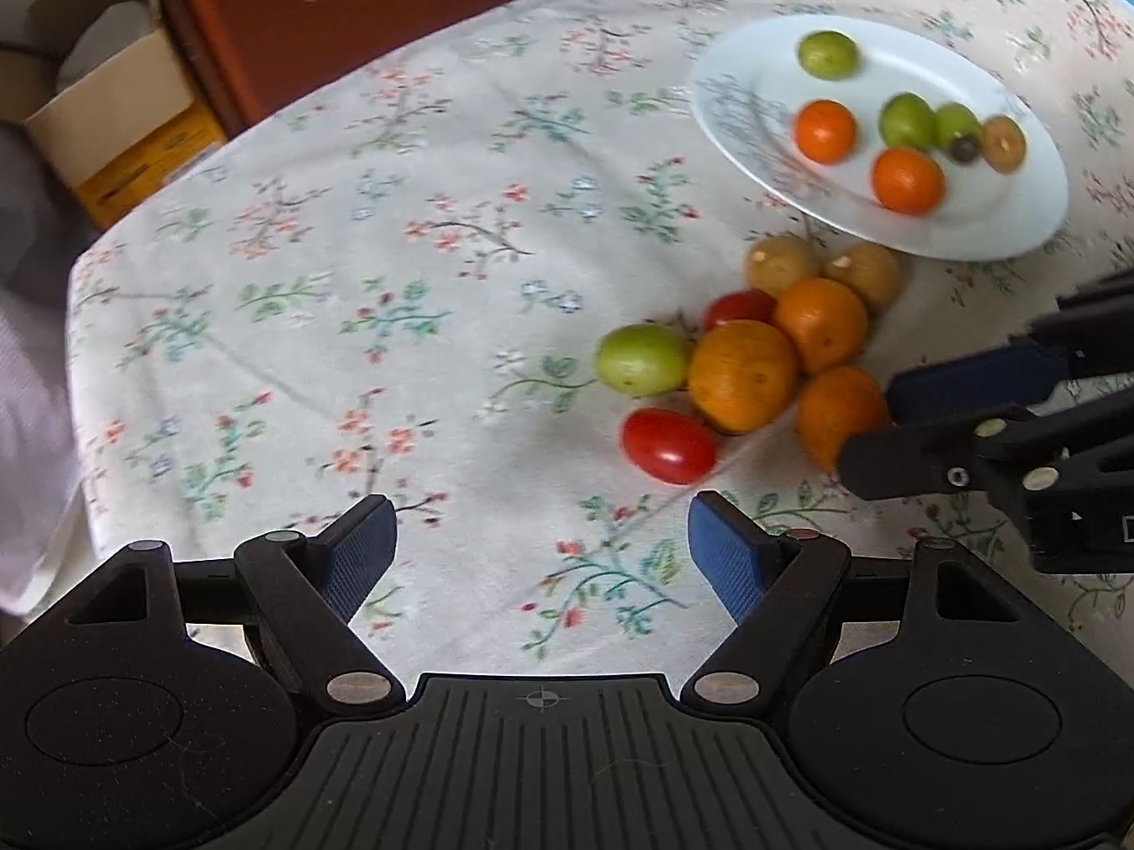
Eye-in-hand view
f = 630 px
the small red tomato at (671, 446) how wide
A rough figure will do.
About 2cm
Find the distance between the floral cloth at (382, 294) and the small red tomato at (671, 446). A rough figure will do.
About 13cm
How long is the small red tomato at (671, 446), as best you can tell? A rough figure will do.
About 3cm
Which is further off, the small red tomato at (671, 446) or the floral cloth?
The floral cloth
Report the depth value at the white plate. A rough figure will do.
About 29cm
